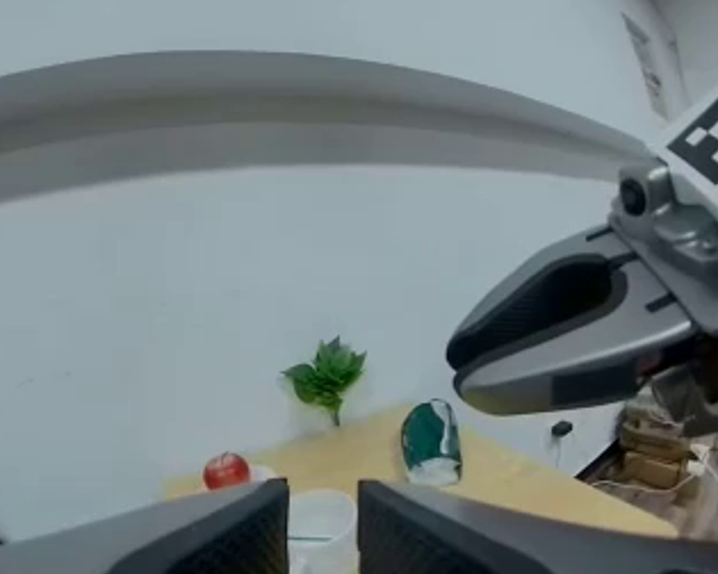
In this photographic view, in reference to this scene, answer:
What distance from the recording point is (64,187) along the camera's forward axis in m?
0.503

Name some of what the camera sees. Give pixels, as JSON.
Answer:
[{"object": "cup", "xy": [320, 538]}]

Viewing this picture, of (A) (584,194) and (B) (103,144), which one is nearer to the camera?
(B) (103,144)

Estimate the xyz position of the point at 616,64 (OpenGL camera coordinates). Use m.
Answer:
(1.118, 0.967, -1.178)

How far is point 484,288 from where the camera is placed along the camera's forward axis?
961mm

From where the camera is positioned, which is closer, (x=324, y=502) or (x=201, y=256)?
(x=324, y=502)

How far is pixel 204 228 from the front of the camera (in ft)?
2.051

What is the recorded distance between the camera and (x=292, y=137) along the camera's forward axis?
2.311 feet

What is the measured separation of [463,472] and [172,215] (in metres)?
0.711

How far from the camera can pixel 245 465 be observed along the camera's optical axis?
0.536 meters

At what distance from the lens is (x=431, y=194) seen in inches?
34.32

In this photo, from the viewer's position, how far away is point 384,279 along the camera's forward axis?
809mm

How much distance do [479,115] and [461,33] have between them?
0.263 meters

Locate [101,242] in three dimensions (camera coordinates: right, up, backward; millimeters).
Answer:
(-473, 89, -538)

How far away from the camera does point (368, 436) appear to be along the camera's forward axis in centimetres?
70.5

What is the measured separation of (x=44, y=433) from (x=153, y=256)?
0.420 meters

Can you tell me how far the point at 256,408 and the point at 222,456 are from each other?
156mm

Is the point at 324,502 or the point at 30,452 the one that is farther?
the point at 30,452
